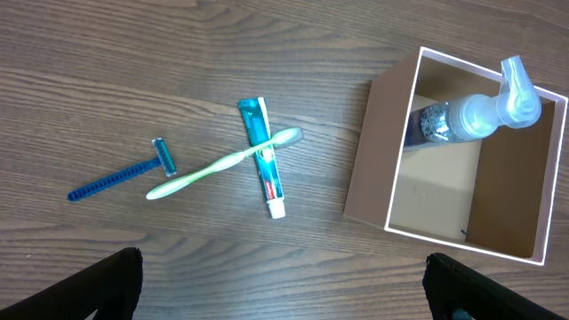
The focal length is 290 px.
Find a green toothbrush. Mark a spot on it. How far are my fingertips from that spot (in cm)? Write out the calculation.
Where the fingertips would meet: at (282, 263), depth: about 9.5 cm
Green toothbrush: at (287, 137), depth: about 33.9 cm
Ahead = object depth - fingertip depth = 33.9 - 9.5 = 24.4 cm
Right of the fingertips: about 0.4 cm
Down from the fingertips: about -6.1 cm
Straight-line distance = sqrt(ahead^2 + right^2 + down^2) = sqrt(24.4^2 + 0.4^2 + (-6.1)^2) = 25.2 cm
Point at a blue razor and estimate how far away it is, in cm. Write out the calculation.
Pixel: (119, 177)
Opposite edges: (76, 200), (169, 154)
Apparent span = sqrt((169 - 76)^2 + (200 - 154)^2) = 104 px
Actual span: about 10.9 cm
Distance = focal length * actual span / apparent span = 290 * 10.9 / 104 = 30.4 cm
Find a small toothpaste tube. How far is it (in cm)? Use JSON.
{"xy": [252, 106], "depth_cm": 34.8}
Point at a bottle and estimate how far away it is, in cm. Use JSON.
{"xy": [460, 120], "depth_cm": 25.9}
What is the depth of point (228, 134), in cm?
34.7
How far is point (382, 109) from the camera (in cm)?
33.1
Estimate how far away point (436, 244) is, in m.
0.389
